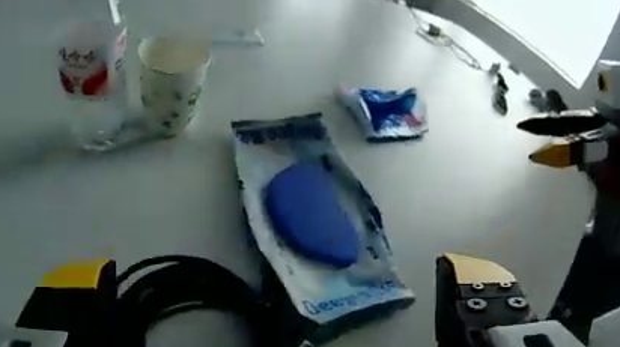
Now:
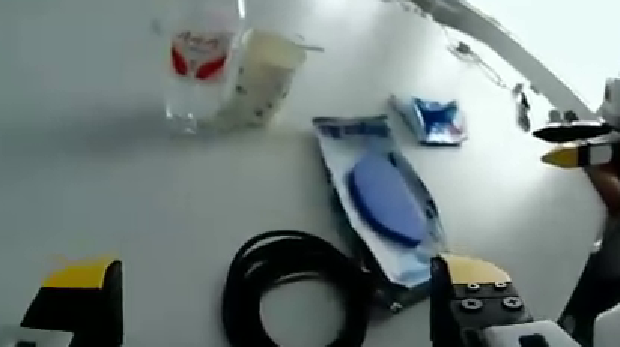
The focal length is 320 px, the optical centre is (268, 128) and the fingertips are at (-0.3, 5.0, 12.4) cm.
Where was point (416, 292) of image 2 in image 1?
[335, 325]
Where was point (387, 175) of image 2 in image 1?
[317, 182]
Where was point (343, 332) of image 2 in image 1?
out of view
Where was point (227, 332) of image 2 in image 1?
out of view
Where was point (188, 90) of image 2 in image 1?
[84, 107]
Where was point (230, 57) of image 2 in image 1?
[116, 69]
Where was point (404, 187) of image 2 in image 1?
[338, 195]
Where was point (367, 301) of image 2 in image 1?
[279, 331]
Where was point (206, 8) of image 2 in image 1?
[74, 22]
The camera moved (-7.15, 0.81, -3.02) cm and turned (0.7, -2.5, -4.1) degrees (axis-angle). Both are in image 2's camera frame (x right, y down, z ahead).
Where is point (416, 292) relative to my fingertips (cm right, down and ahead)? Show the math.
In image 1: (335, 325)
Lens distortion: too large to triangulate
Depth ~ 20.7 cm
Right of the camera ~ 11.6 cm
Down from the camera ~ 12.8 cm
Offset = (right, down, depth) - fingertips = (11.6, 12.8, 20.7) - (-0.3, 5.0, 12.4) = (11.9, 7.8, 8.3) cm
Between the fingers? no
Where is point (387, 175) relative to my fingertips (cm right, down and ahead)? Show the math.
In image 1: (317, 182)
Lens distortion: too large to triangulate
Depth ~ 31.7 cm
Right of the camera ~ 12.5 cm
Down from the camera ~ 4.9 cm
Offset = (right, down, depth) - fingertips = (12.5, 4.9, 31.7) - (-0.3, 5.0, 12.4) = (12.8, -0.1, 19.3) cm
Between the fingers? no
